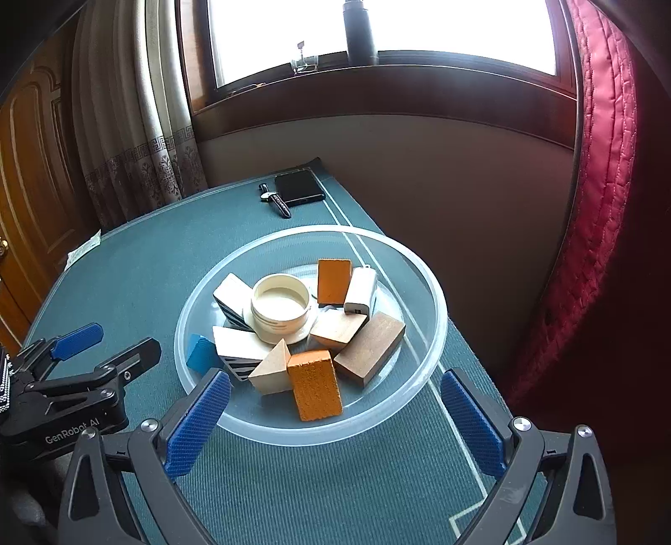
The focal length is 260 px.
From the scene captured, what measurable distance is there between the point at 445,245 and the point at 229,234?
47.0cm

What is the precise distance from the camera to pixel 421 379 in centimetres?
14.4

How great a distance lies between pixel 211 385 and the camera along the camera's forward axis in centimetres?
9.2

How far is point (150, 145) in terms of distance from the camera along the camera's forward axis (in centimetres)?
56.6

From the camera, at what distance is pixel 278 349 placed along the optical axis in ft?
0.566

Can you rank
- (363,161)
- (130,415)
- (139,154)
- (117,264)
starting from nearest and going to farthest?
1. (130,415)
2. (117,264)
3. (363,161)
4. (139,154)

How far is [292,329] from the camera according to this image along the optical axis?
20.1 cm

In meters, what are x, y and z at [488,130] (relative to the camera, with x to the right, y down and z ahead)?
(0.291, -0.317, 0.358)

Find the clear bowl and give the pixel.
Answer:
(432, 289)

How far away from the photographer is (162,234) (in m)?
0.407

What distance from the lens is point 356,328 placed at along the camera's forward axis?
18.7cm

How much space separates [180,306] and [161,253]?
0.170 meters

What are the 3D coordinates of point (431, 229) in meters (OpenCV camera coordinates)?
(0.219, -0.154, 0.560)

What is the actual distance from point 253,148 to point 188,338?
0.623m

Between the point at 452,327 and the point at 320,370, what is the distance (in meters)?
0.121

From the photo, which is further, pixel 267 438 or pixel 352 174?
pixel 352 174

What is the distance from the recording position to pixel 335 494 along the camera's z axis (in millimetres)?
124

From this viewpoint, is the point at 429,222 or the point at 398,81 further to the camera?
the point at 429,222
